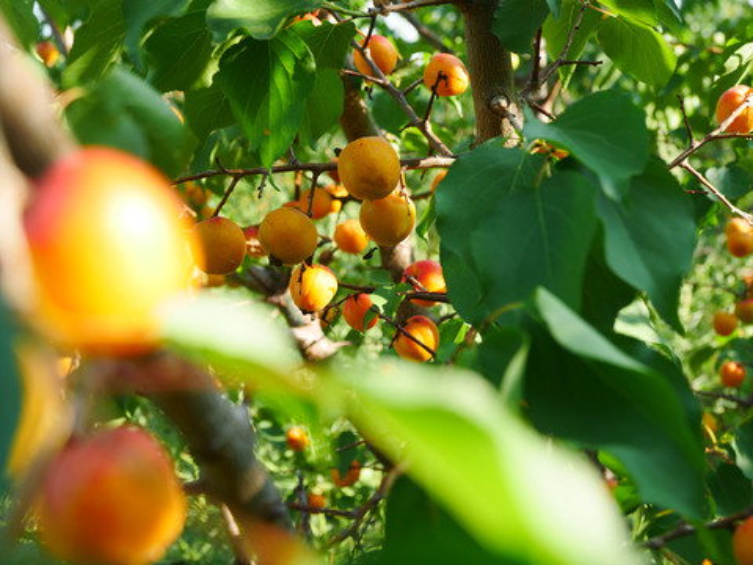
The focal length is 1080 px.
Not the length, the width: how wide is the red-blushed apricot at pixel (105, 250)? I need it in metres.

0.036 metres

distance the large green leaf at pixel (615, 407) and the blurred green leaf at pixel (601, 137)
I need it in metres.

0.118 metres

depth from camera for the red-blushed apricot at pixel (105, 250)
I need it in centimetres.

24.4 centimetres

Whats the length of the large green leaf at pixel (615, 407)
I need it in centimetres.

7.8 centimetres

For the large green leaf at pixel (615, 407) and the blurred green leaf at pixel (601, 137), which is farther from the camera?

The blurred green leaf

